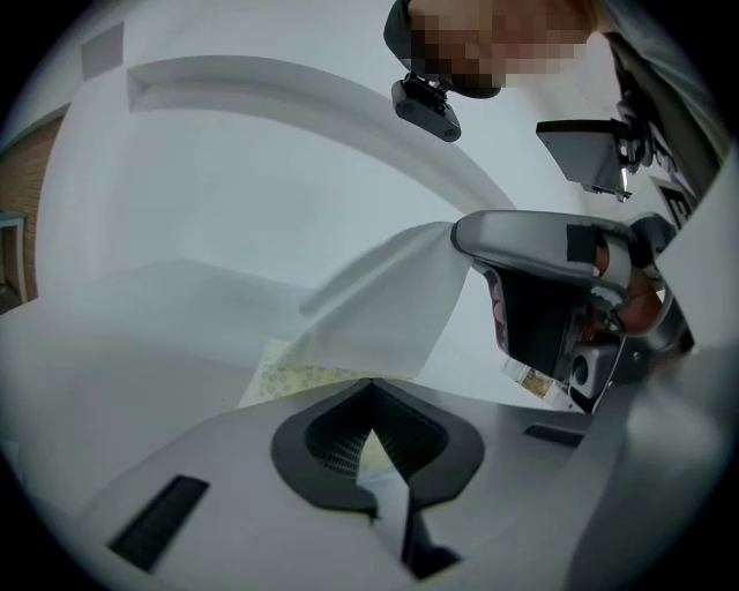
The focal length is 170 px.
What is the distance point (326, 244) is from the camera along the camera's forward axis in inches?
26.06

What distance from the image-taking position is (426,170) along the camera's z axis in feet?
2.314

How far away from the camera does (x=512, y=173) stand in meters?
0.700

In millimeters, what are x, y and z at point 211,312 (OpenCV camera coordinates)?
(-521, 55, 456)

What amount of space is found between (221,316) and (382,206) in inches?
29.20

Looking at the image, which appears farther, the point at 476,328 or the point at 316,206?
the point at 476,328

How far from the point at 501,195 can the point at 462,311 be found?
746 mm

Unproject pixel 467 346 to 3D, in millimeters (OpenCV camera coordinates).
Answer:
(779, 414, 1268)

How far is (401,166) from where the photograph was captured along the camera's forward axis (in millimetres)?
662

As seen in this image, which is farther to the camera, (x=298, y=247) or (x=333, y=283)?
(x=333, y=283)

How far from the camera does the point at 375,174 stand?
2.099ft

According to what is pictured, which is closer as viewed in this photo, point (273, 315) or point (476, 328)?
point (273, 315)

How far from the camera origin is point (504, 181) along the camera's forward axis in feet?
2.272

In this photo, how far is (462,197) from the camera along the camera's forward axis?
2.699ft

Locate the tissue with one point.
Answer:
(387,306)

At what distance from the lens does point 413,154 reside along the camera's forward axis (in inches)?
25.86

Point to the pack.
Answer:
[293,378]

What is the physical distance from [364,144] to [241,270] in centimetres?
69.9

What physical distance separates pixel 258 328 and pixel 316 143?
0.707 metres
